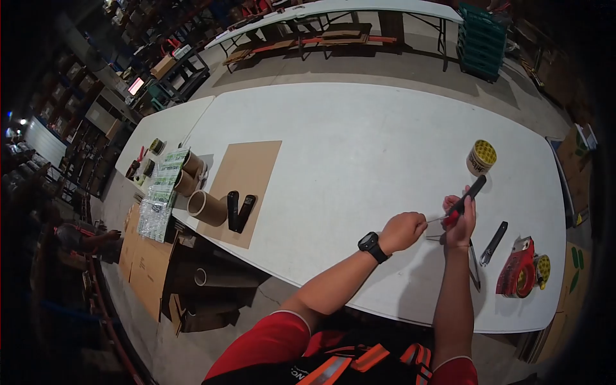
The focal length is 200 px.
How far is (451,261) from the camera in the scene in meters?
0.323

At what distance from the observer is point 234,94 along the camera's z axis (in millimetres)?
925

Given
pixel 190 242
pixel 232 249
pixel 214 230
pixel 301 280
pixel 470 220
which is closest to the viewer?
pixel 470 220

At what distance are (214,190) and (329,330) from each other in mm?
612

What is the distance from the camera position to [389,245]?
35.0 cm

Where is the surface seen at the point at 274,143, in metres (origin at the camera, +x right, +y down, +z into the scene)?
(-0.102, -0.181, 0.673)

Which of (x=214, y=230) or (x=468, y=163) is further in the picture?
(x=214, y=230)

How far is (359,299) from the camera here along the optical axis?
39.6 cm

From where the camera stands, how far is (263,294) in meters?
1.225

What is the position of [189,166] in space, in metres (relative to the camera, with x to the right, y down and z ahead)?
(-0.437, -0.108, 0.654)

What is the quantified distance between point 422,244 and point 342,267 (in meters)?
0.204

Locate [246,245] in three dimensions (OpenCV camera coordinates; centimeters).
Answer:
(-16.5, 14.6, 54.2)

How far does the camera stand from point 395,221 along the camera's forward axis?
38.2cm

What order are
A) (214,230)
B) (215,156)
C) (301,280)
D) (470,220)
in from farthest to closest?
(215,156), (214,230), (301,280), (470,220)

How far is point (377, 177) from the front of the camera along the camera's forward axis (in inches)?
19.46

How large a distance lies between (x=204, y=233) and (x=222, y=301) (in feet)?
2.673

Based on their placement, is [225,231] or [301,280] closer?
[301,280]

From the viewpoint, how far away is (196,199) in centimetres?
54.7

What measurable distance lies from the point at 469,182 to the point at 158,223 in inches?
47.04

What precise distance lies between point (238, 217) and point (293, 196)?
184mm

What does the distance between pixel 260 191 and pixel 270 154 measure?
139 mm

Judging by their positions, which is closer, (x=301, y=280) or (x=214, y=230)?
(x=301, y=280)

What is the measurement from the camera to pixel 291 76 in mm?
2275
